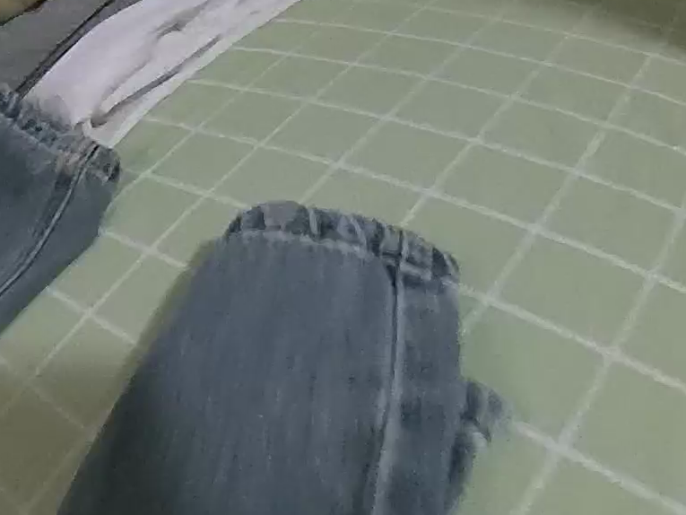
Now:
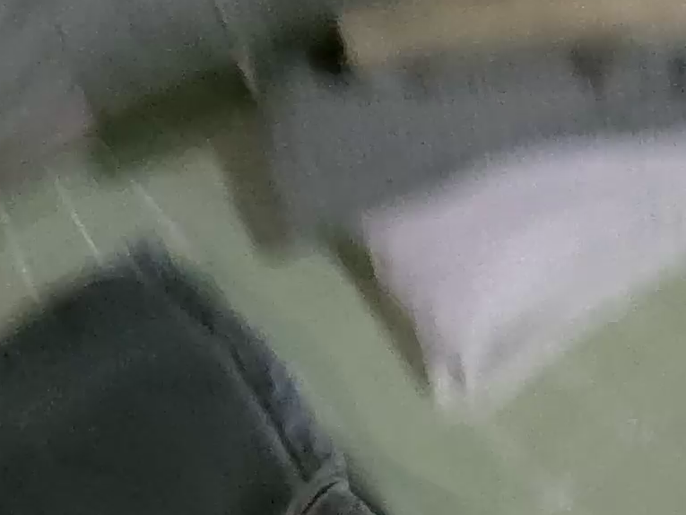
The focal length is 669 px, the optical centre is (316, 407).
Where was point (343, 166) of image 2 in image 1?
[6, 70]
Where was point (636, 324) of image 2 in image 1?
[203, 85]
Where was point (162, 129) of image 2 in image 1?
out of view
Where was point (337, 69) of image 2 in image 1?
out of view
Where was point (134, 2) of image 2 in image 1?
out of view
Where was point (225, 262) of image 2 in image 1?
out of view
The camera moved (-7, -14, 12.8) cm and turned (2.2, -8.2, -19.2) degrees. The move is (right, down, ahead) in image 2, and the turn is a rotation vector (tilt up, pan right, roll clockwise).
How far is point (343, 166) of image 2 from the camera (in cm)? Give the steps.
In image 1: (6, 70)
Lens distortion: too large to triangulate
Estimated depth: about 22.0 cm
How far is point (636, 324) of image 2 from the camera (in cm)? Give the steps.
In image 1: (203, 85)
Lens distortion: too large to triangulate
Estimated depth: about 22.0 cm
